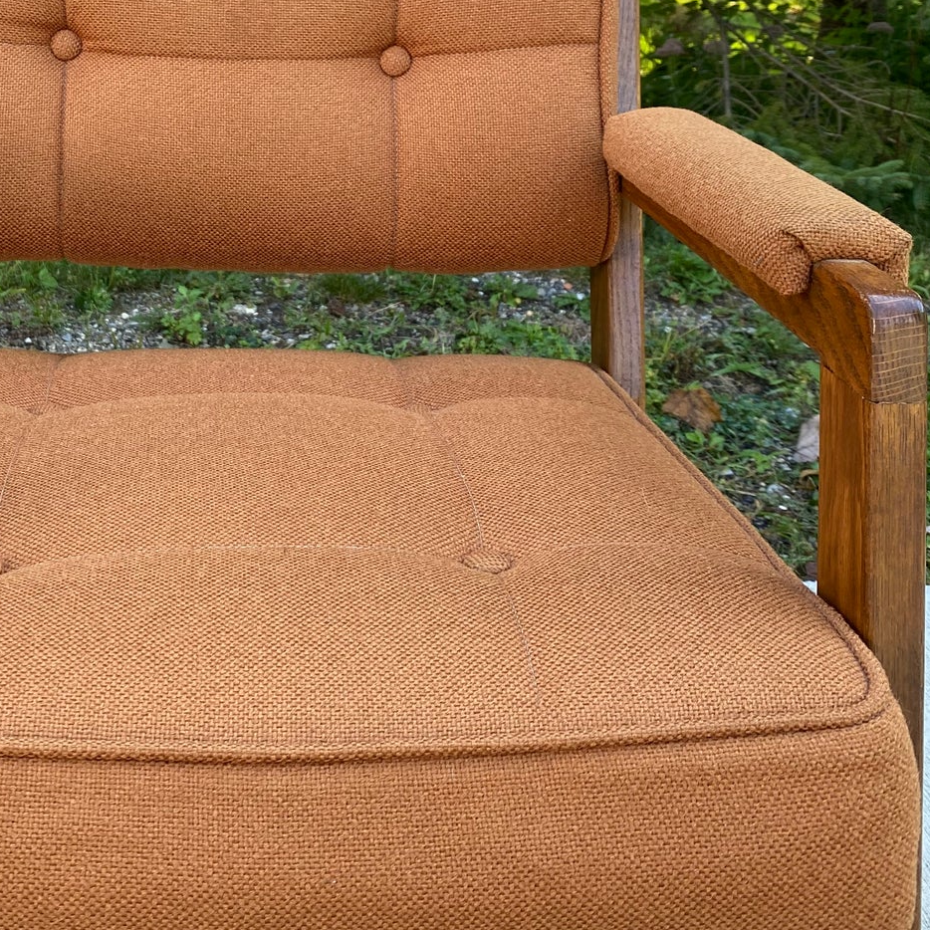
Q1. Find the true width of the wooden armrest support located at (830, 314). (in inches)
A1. 1.6 inches.

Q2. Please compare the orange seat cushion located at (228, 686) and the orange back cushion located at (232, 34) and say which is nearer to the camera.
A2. The orange seat cushion.

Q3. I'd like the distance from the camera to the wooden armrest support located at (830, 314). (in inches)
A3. 38.1 inches.

